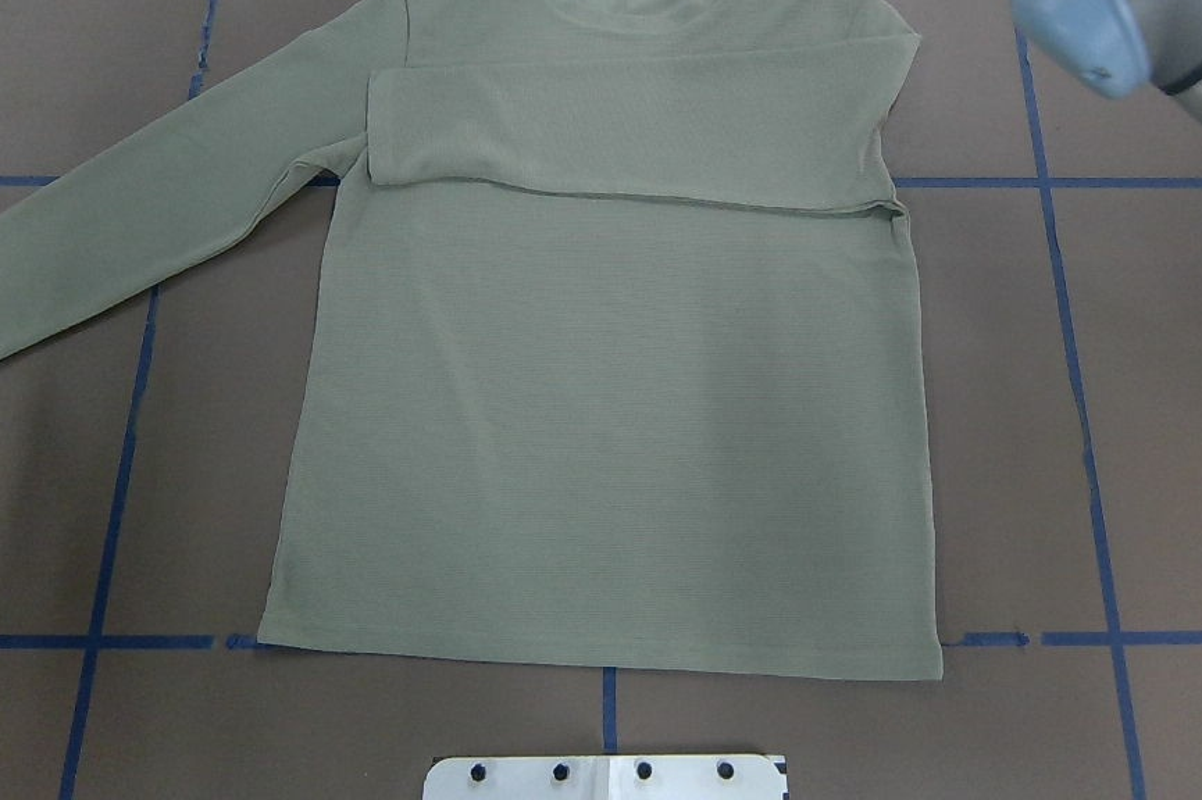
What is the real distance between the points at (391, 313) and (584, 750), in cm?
39.1
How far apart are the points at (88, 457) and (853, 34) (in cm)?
78.3
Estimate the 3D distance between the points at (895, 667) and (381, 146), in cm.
62.5
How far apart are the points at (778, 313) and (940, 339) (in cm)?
14.2
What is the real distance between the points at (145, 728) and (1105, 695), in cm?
73.2
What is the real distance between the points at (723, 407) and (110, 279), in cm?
54.8
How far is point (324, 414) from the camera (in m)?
0.82
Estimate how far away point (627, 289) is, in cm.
85.9
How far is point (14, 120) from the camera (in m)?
0.92
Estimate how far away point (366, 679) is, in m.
0.74
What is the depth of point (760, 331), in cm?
85.2
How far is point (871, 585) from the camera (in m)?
0.77
